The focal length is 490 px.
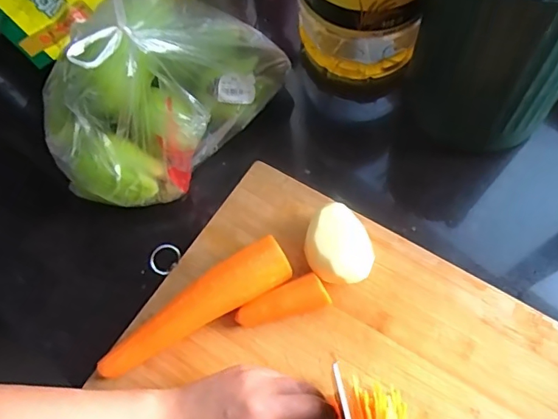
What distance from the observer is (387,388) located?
1.322 feet

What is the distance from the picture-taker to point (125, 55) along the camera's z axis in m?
0.411

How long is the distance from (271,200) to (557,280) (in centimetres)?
29.2

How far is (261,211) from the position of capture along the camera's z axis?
1.595ft

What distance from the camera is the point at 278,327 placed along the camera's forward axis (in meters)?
0.441

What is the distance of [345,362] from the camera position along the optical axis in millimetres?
419

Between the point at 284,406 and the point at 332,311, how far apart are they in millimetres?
111

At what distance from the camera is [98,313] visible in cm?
50.3

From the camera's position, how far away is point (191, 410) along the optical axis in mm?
353

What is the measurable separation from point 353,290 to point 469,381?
126 millimetres

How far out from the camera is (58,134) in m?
0.500

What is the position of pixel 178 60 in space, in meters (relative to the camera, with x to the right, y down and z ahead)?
(-0.088, -0.131, 0.436)

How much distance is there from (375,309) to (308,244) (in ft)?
0.279

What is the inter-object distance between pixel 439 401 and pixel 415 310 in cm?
7.8

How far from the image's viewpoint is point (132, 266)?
524mm

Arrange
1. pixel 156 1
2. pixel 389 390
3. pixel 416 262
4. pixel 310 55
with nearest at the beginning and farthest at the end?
pixel 389 390, pixel 416 262, pixel 156 1, pixel 310 55

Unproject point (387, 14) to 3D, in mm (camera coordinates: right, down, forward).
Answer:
(105, -189, 464)

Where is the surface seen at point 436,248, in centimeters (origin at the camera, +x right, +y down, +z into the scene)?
(15.9, 4.0, 48.0)

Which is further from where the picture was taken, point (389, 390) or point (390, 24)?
point (390, 24)

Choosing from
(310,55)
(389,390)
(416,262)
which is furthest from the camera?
(310,55)

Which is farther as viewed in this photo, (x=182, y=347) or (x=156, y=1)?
(x=156, y=1)

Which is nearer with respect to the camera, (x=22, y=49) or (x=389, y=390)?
(x=389, y=390)

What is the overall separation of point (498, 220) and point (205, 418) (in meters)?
0.340
